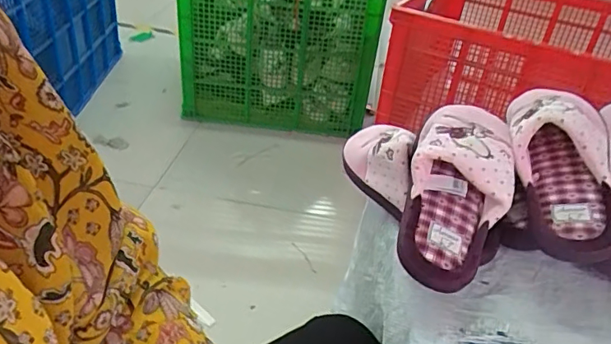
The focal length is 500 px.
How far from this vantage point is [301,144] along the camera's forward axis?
1.645m

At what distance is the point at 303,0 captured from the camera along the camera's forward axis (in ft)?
4.560

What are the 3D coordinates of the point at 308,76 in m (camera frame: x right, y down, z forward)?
(0.010, -0.298, 1.548)

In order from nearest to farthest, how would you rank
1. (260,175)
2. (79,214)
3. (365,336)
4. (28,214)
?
1. (28,214)
2. (79,214)
3. (365,336)
4. (260,175)

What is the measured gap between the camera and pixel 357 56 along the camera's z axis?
1.517 metres

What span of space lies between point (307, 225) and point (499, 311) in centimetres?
88.3

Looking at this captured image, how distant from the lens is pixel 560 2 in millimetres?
1516

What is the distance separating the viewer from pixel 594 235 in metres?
0.459

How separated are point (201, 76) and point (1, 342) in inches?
56.42

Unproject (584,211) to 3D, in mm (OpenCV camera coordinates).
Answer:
(269, 38, 482)

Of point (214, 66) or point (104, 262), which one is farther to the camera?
point (214, 66)

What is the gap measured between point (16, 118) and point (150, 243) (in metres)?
0.132

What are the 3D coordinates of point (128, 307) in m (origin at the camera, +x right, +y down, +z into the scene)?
(-0.109, 0.084, 0.312)

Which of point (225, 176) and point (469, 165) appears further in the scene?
point (225, 176)

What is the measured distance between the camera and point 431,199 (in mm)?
493

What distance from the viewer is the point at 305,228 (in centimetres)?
132.2

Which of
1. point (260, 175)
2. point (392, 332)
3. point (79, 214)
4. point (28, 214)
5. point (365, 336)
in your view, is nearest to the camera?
point (28, 214)

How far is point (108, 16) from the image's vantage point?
1697mm

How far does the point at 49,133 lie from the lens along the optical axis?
0.238 metres

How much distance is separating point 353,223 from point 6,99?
1191mm

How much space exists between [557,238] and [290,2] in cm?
109.1

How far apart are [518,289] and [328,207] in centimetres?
94.7

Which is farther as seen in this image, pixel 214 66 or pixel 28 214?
pixel 214 66
